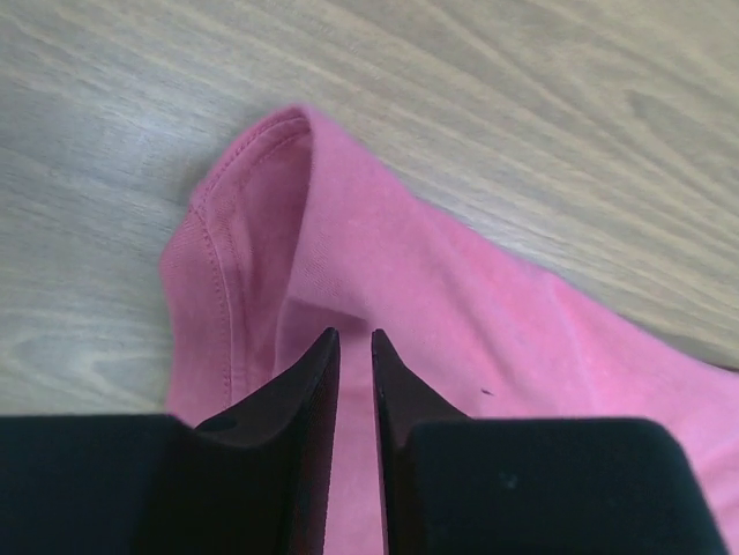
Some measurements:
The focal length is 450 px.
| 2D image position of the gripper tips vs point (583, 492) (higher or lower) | higher |
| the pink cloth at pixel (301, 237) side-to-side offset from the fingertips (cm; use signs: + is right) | -2 |
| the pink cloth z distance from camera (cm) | 15 |
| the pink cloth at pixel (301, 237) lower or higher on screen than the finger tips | higher |
